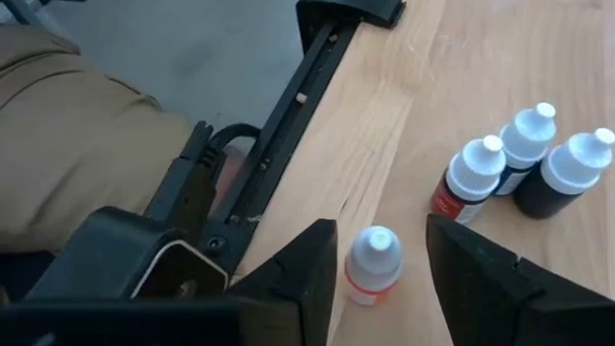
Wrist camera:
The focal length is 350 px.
Operator: Compare the black frame rail with the white cap: which one is closer to the camera?
A. the black frame rail B. the white cap
Robot: B
